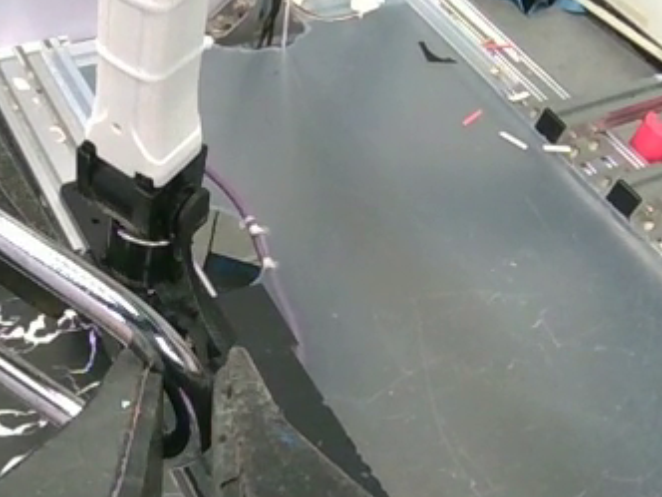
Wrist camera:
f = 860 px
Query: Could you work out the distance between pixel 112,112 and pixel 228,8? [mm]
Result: That's roughly 434 mm.
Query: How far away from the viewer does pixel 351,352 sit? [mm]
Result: Pixel 351,352 sits about 688 mm away.
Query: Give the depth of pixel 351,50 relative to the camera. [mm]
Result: It's 950 mm away.
